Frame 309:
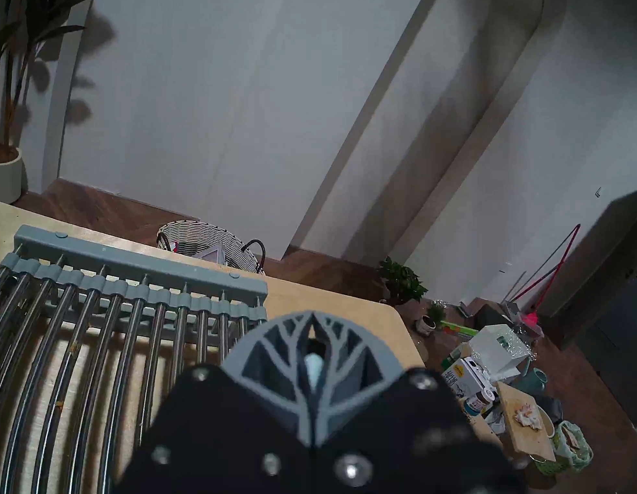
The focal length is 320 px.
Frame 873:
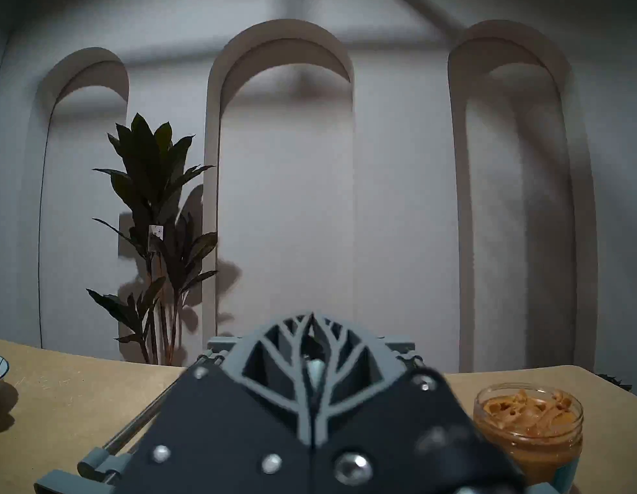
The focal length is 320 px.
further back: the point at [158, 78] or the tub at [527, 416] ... point at [158, 78]
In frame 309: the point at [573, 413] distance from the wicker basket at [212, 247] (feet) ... 9
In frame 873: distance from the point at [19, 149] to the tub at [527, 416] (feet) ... 9
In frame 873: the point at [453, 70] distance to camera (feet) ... 6
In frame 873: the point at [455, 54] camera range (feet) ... 6
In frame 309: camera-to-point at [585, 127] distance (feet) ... 6
